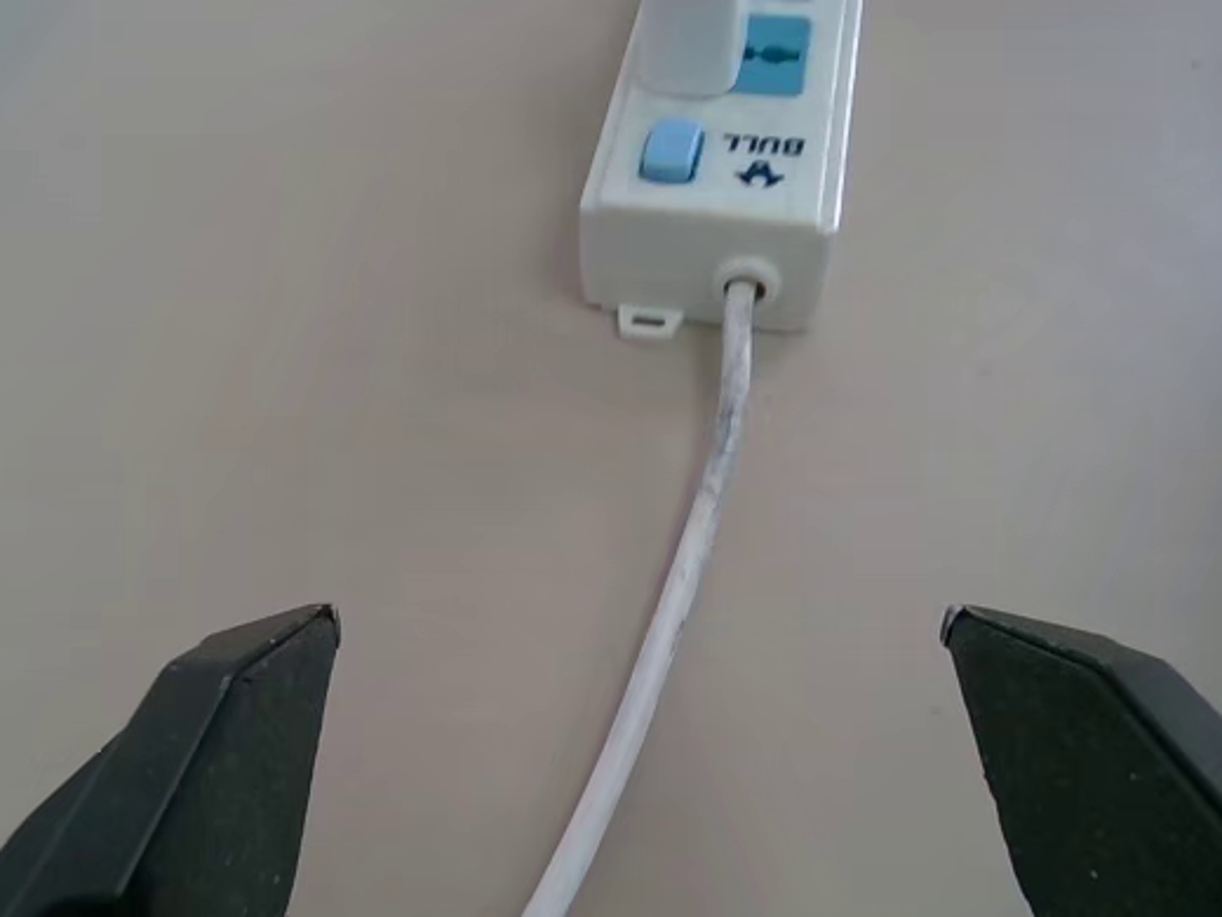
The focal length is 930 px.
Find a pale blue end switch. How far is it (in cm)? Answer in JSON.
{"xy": [675, 142], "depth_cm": 20.3}
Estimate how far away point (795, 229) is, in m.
0.197
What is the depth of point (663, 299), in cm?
22.3
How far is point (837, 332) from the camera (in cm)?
22.7
